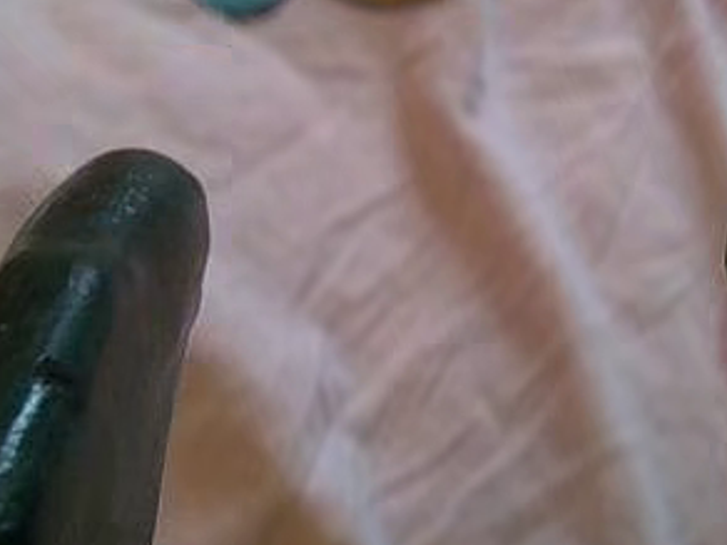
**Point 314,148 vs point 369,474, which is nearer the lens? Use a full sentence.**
For point 314,148 versus point 369,474, closer to the camera is point 369,474.

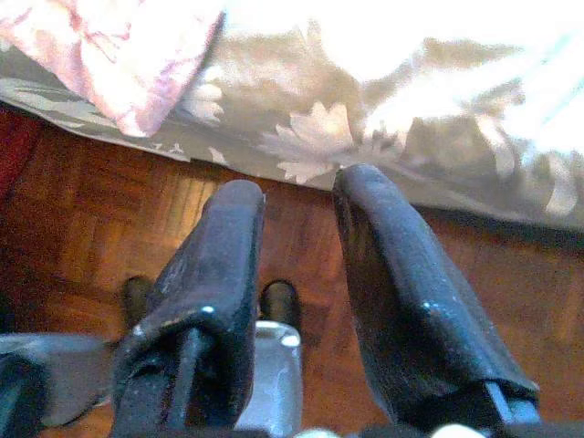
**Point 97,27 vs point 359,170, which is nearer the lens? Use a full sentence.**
For point 97,27 versus point 359,170, closer to the camera is point 359,170.

